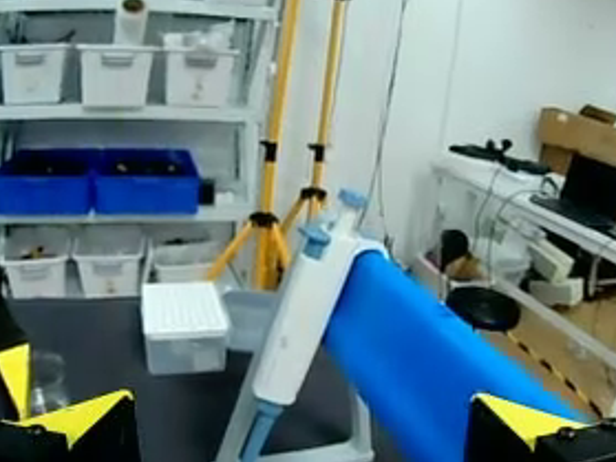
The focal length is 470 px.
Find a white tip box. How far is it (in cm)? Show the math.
Pixel: (182, 328)
Edges: (141, 330), (229, 325)
Size in pixels = sqrt((229 - 141)**2 + (330 - 325)**2) = 88 px
Physical size ~ 10.8 cm
Depth = focal length * physical size / size in pixels = 470 * 10.8 / 88 = 57.7 cm
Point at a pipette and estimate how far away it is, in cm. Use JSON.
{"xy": [301, 303], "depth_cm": 27.6}
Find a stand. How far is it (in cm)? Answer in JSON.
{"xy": [360, 438], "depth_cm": 43.3}
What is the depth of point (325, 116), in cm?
200.7
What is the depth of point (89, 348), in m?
0.573
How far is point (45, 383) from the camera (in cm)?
38.9
